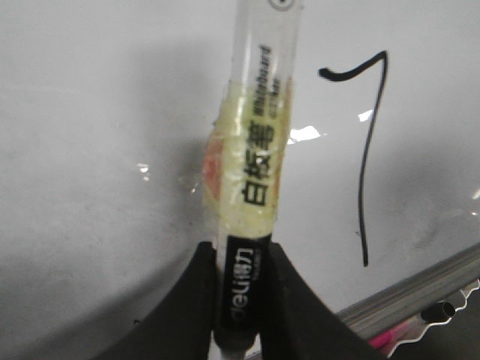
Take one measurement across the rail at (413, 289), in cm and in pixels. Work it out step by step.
Physical size ≈ 1.8 cm
Opposite edges: (408, 278), (423, 308)
Apparent size = √((423 − 408)² + (308 − 278)²) = 34 px
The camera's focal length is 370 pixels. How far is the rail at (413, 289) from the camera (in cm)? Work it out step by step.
Depth = focal length × physical size / apparent size = 370 × 1.8 / 34 = 19.6 cm
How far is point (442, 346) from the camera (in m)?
0.370
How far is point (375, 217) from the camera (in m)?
0.184
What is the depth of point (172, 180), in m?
0.135
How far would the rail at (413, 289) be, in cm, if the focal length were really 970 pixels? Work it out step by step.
Depth = focal length × physical size / apparent size = 970 × 1.8 / 34 = 51.4 cm
